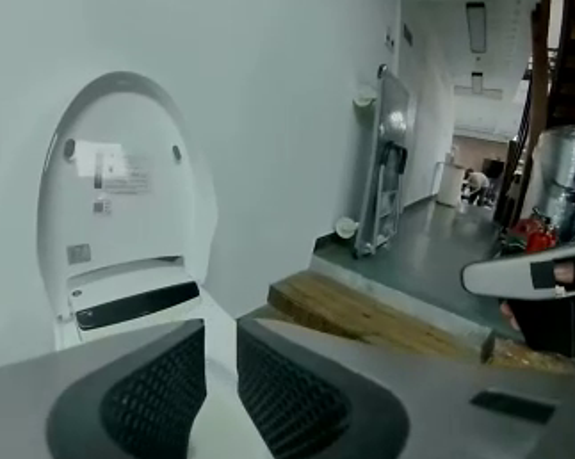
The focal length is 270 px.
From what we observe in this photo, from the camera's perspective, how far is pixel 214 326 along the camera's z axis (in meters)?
0.620

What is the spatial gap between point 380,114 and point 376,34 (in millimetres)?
702

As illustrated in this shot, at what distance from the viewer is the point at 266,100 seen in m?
0.933

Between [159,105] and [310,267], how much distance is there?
124.8cm

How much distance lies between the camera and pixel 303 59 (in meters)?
1.032

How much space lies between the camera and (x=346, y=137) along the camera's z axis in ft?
5.010

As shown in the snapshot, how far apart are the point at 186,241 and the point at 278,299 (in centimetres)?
77.9

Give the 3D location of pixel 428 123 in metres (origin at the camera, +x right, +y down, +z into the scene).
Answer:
(1.811, -1.260, 3.171)

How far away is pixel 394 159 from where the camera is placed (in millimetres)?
1660

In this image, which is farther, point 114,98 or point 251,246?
point 251,246

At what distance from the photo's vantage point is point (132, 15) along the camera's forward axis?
0.460 meters

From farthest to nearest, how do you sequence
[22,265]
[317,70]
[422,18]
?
[422,18]
[317,70]
[22,265]

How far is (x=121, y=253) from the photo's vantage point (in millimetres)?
546

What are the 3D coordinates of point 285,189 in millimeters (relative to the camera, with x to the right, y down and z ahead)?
(-5, -178, 1204)

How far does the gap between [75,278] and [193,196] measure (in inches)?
14.02

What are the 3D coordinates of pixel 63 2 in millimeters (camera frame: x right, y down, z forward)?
(-463, -488, 324)

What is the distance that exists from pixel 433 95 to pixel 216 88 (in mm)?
3454

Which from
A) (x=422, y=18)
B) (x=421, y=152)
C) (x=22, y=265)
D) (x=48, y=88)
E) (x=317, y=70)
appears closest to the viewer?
(x=48, y=88)

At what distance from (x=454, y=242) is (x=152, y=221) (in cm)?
246.4

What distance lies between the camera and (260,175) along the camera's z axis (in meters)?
1.039

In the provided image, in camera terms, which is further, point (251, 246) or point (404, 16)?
point (404, 16)

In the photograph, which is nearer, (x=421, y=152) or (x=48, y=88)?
(x=48, y=88)

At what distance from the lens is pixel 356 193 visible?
1.846 meters
